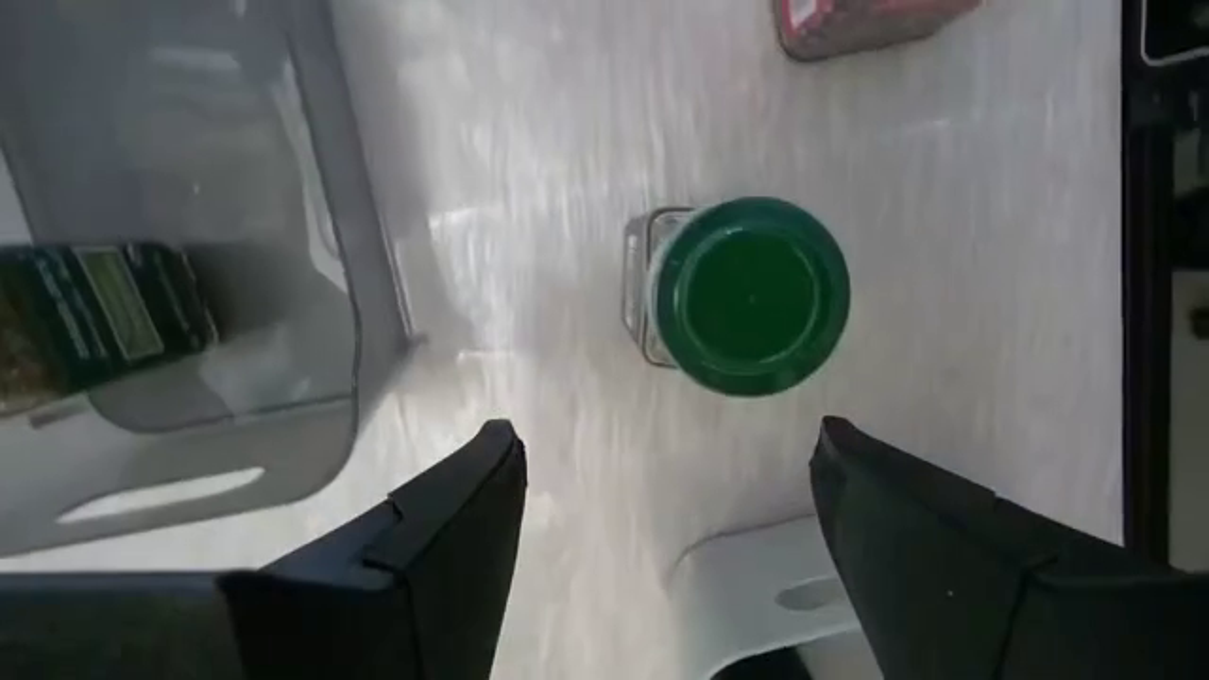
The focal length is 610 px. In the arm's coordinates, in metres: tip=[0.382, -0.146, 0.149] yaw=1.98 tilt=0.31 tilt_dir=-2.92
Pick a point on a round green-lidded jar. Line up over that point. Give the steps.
Round green-lidded jar: at (749, 293)
Spot straight below the gripper: (618, 378)
Error right in the picture ≈ 0.020 m
Error up in the picture ≈ 0.028 m
Picture right, in the arm's axes = (cos(yaw), sin(yaw)) = (cos(1.98), sin(1.98)) = (-0.398, 0.917)
Picture up, in the arm's axes = (-sin(yaw), cos(yaw)) = (-0.917, -0.398)
Move = error right * picture right + error up * picture up = 0.020 * (-0.398, 0.917) + 0.028 * (-0.917, -0.398) = (-0.034, 0.007) m
Goal = tip + move = (0.382, -0.146) + (-0.034, 0.007) = (0.348, -0.139) m
Distance to move = sqrt((-0.034)^2 + 0.007^2) = 0.035 m
Lined up to begin with (within 0.02 m)? 0.035 >= 0.02, so no
